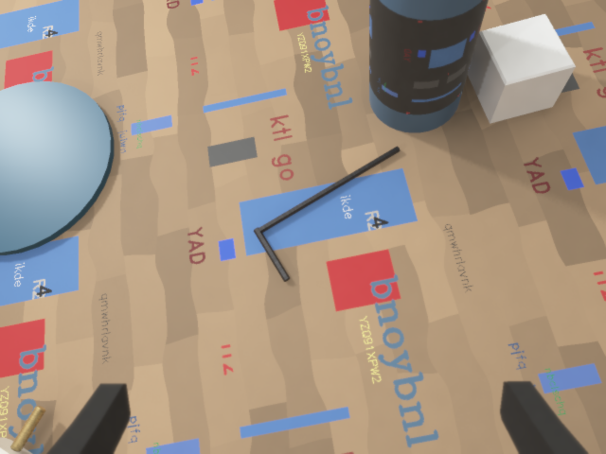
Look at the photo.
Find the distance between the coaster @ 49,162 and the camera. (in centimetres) 25.3 cm.
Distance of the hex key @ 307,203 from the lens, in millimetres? 229 mm.
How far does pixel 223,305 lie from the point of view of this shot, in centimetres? 21.9 cm.
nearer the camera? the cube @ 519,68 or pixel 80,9 The cube @ 519,68.
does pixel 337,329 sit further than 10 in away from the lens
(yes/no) No.
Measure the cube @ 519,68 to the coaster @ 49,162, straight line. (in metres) 0.223 m.
